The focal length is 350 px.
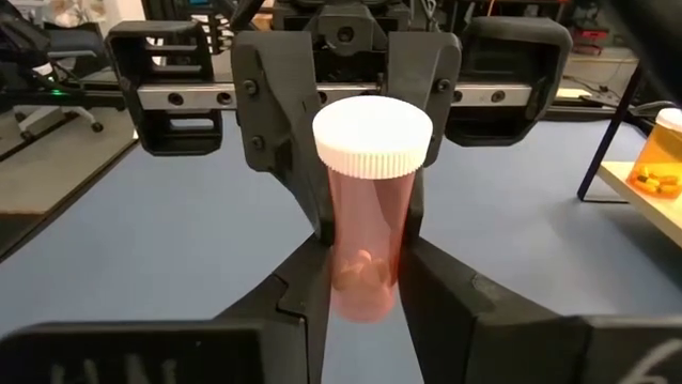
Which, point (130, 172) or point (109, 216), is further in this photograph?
point (130, 172)

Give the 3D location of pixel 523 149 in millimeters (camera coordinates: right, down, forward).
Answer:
(245, -58, 467)

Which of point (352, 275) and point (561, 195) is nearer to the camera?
point (352, 275)

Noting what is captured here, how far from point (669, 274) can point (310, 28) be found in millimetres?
339

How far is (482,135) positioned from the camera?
17.0 cm

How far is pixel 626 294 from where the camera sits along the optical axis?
0.861ft

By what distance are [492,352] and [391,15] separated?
0.135 meters

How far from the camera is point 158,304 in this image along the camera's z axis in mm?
241

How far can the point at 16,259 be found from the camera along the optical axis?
27.0 cm

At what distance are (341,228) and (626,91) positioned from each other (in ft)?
1.169

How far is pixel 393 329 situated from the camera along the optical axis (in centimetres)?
23.1

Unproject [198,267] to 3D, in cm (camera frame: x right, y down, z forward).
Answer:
(-11.1, 5.9, 27.1)

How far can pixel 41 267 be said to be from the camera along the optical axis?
0.864 ft

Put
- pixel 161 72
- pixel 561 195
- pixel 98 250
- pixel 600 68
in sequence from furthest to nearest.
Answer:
pixel 600 68
pixel 561 195
pixel 98 250
pixel 161 72

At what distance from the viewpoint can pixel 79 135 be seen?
92.79 inches

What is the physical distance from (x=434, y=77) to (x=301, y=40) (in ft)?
0.167

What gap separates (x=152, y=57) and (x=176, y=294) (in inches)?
6.70

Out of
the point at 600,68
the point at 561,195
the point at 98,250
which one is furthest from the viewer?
the point at 600,68

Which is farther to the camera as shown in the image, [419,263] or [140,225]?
[140,225]

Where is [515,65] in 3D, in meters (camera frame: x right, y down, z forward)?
(0.079, -0.057, 0.155)

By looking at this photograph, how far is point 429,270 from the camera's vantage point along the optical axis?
7.9cm

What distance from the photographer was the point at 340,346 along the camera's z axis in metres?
0.220

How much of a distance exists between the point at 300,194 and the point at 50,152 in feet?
9.012
